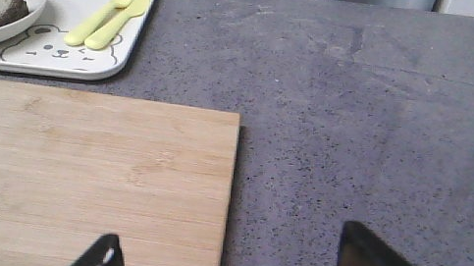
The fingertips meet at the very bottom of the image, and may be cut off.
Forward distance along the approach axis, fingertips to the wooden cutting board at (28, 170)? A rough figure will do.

21 cm

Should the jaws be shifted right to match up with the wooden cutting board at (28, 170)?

no

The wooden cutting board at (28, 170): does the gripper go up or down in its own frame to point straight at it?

down

